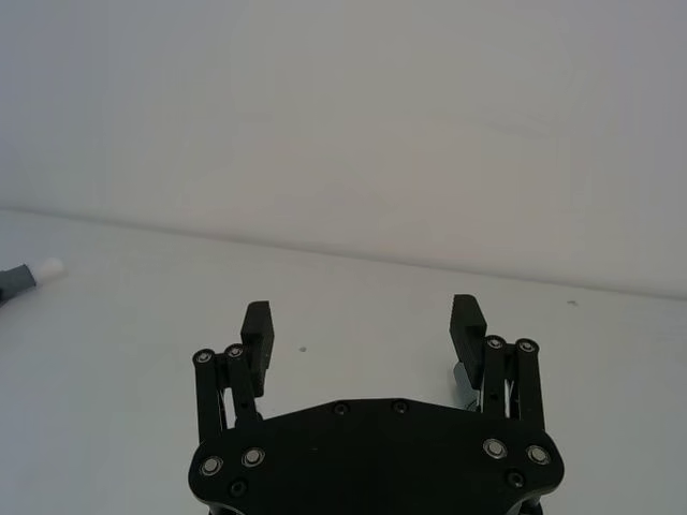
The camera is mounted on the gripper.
the spot at [396, 178] depth estimate (mm)	432
distance camera to the spot at [444, 108] (mm)	381
the spot at [423, 48] camera distance (mm)	355
the spot at [652, 113]/the spot at [205, 261] closer to camera	spot at [652, 113]
measured depth of the spot at [663, 466] (mm)	263
distance the spot at [423, 48] to the spot at [205, 261] (mm)	288
depth reading for the spot at [497, 35] (mm)	338
